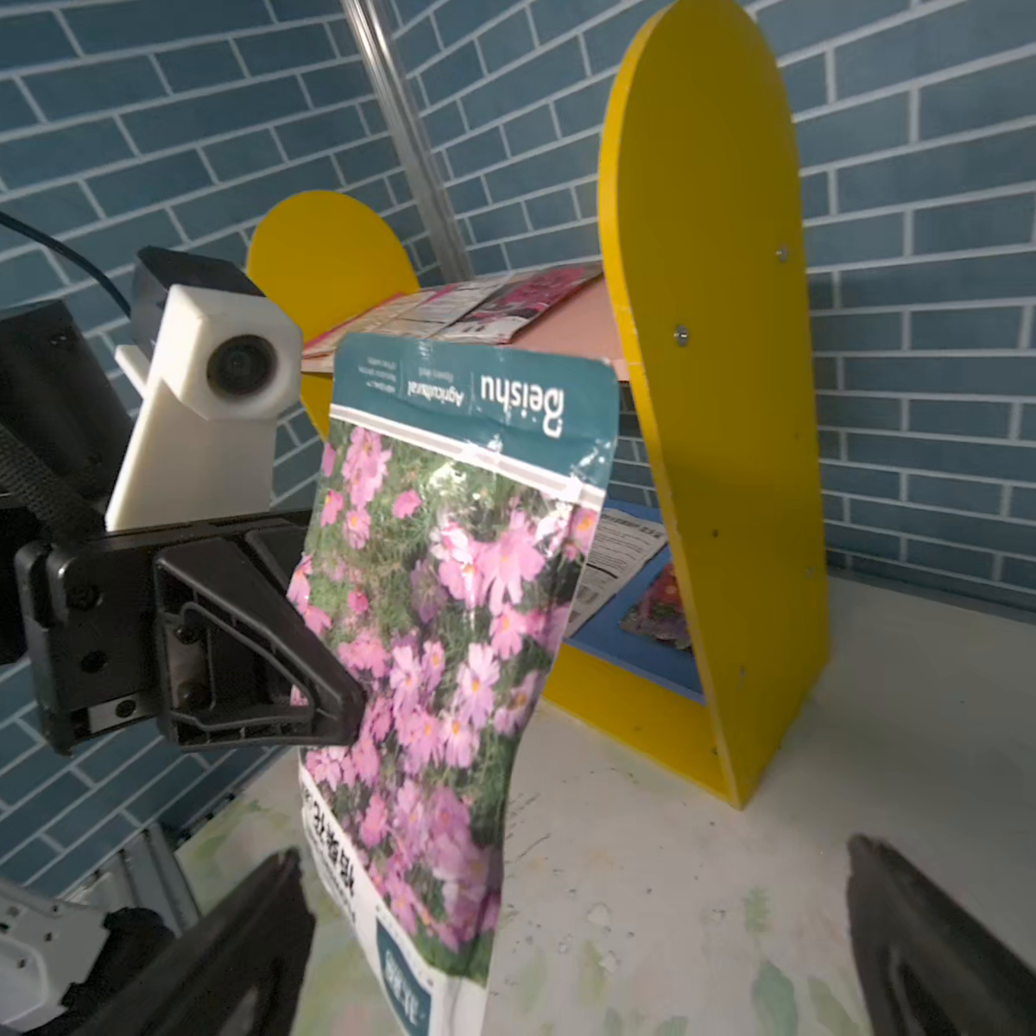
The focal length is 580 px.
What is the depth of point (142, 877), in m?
0.673
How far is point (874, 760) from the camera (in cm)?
53.1
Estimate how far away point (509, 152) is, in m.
0.738
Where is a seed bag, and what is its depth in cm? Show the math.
Location: (470, 447)
Edges: (363, 950), (487, 347)
Apparent size = sqrt((487 - 363)^2 + (950 - 347)^2) = 616 px
Physical size ≈ 15.7 cm
Depth = focal length * physical size / apparent size = 580 * 15.7 / 616 = 14.8 cm
